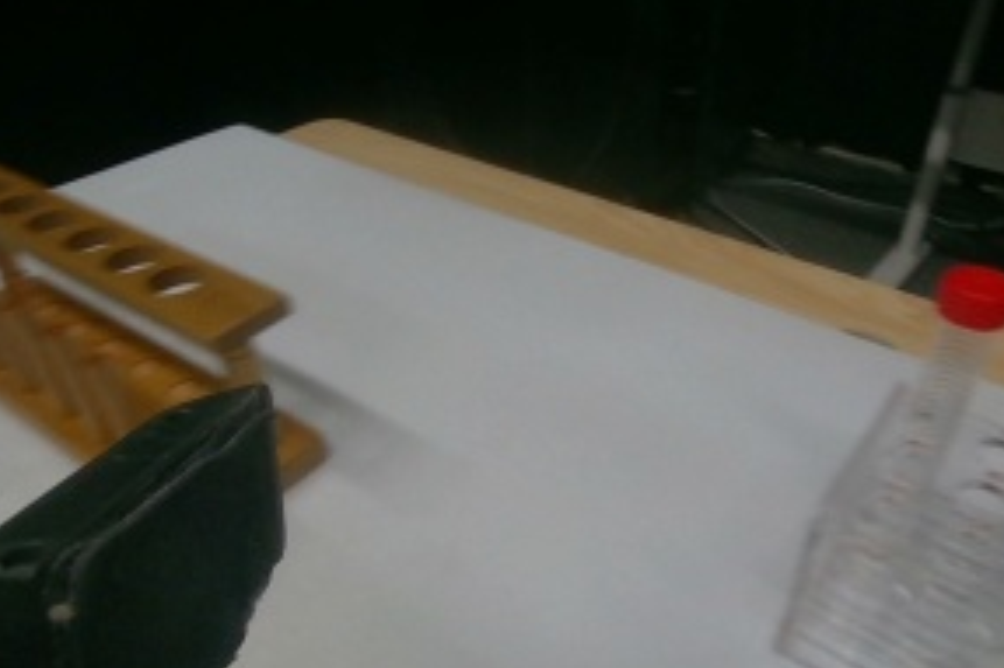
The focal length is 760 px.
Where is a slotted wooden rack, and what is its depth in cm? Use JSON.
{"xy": [78, 372], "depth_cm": 30.3}
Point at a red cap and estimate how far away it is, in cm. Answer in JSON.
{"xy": [981, 295], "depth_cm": 21.4}
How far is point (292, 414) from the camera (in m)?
0.340
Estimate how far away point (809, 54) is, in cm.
203.0
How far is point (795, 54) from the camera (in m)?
2.044
